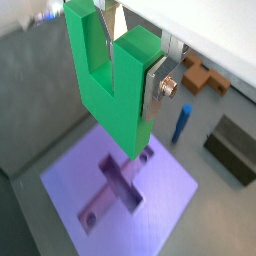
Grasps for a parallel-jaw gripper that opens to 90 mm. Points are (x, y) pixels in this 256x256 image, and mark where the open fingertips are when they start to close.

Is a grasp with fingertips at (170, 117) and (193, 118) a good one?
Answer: Yes

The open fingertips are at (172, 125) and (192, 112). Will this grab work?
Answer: Yes

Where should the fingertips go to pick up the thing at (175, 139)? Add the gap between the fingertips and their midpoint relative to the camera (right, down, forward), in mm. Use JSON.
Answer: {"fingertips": [[174, 114], [191, 124]], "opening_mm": 42, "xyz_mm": [138, -17, 373]}

